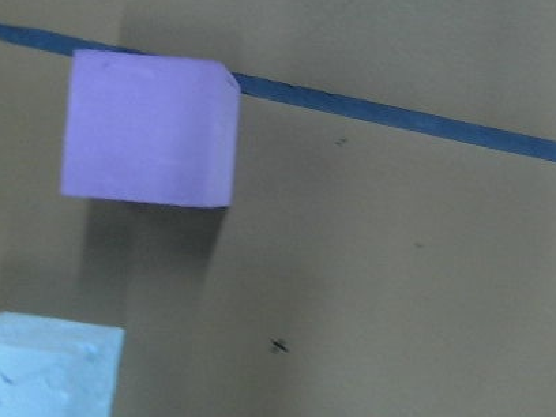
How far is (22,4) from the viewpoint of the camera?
0.321 m

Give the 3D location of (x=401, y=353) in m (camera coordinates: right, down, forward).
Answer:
(0.061, 0.072, 0.311)

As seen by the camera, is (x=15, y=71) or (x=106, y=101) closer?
(x=106, y=101)

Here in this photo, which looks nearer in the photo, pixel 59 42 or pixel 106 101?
pixel 106 101

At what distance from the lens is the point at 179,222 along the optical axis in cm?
31.8

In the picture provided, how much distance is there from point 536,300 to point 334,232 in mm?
106

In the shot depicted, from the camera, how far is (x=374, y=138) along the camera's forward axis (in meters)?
0.310

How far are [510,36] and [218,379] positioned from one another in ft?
0.735

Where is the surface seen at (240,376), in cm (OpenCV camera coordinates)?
(-1.8, 8.3, 31.7)

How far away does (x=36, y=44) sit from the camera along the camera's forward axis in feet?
1.051

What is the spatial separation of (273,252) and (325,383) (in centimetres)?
7.0

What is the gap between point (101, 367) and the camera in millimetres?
296

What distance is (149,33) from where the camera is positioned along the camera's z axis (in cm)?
31.7

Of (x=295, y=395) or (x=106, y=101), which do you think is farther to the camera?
(x=295, y=395)

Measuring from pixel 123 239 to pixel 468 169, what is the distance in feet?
0.573

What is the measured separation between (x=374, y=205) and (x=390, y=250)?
24mm

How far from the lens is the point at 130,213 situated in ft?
1.048

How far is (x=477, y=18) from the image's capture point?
30.5cm

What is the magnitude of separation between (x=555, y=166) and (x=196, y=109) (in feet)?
0.584

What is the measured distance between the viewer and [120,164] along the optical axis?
258mm

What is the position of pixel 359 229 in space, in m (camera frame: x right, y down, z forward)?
(0.040, 0.011, 0.312)
